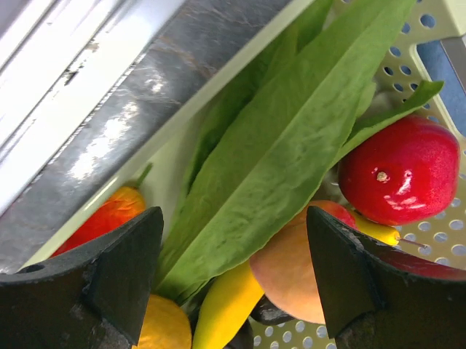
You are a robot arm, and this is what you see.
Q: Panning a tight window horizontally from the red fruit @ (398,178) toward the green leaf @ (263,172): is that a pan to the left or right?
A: left
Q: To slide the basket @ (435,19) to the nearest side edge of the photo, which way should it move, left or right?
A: right
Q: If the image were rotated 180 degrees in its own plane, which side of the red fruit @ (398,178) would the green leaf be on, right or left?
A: right
